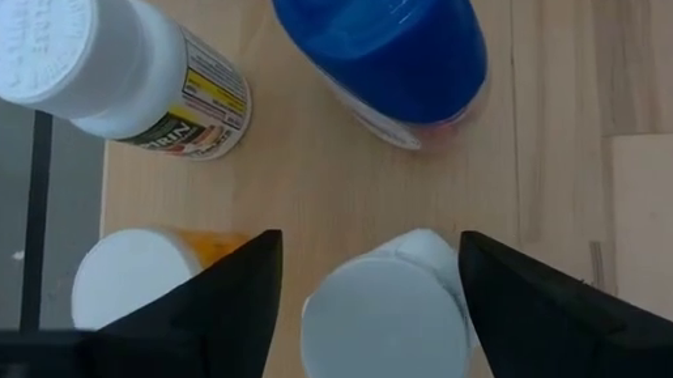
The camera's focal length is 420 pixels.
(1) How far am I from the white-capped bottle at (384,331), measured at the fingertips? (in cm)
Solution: 2.1 cm
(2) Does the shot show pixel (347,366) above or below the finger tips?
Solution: below
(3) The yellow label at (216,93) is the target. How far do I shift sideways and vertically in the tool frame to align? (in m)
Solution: 0.061 m to the left; 0.030 m up
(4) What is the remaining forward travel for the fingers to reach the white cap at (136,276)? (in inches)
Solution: 0.6 in
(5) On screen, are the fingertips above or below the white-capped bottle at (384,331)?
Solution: above
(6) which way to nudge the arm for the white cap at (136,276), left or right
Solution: left
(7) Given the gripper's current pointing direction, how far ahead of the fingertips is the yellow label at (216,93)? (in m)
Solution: 0.074 m
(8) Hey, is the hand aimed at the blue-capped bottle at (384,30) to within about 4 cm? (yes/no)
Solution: no
